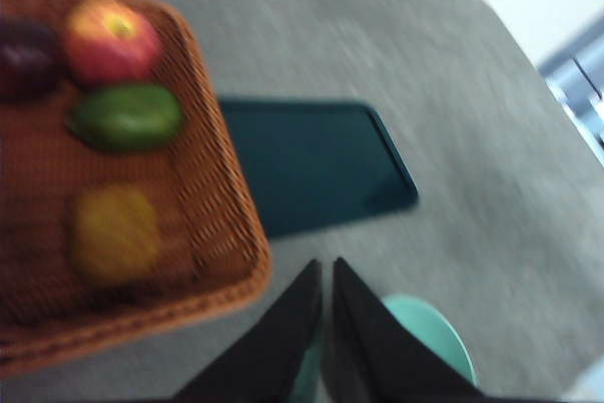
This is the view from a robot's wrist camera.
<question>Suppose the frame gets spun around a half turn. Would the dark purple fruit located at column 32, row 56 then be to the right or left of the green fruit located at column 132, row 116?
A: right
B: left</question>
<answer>A: right</answer>
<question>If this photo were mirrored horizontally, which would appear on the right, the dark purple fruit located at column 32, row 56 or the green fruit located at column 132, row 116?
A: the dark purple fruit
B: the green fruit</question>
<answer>A: the dark purple fruit</answer>
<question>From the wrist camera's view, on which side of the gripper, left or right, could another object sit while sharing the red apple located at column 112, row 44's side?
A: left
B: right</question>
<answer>A: left</answer>
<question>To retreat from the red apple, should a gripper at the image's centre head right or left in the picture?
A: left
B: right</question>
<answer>B: right</answer>
